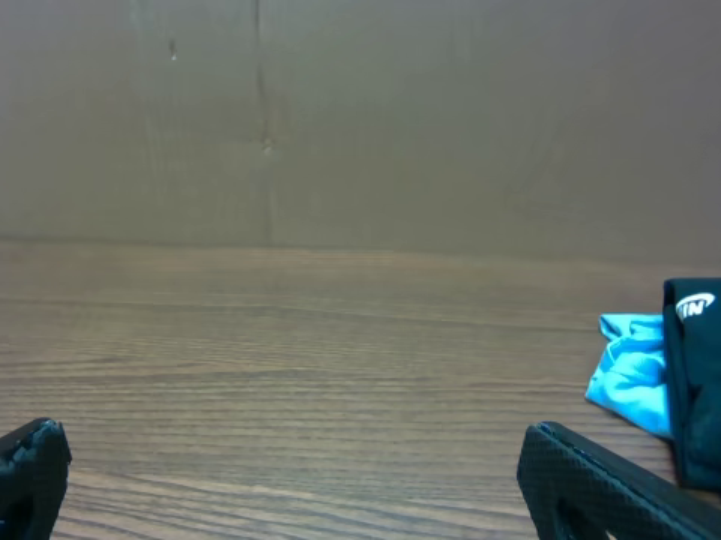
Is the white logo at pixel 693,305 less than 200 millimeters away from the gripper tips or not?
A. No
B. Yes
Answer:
A.
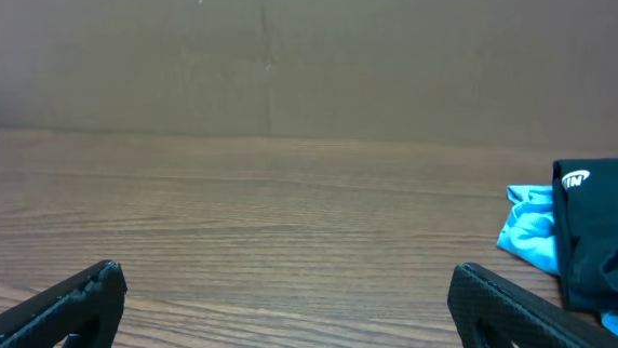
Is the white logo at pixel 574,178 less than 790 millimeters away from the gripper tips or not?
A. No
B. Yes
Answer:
B.
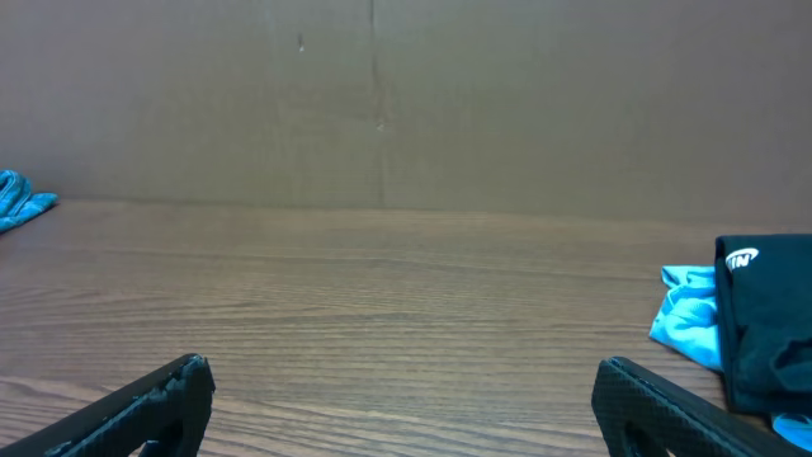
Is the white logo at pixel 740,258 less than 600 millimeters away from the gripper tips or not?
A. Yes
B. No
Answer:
A.
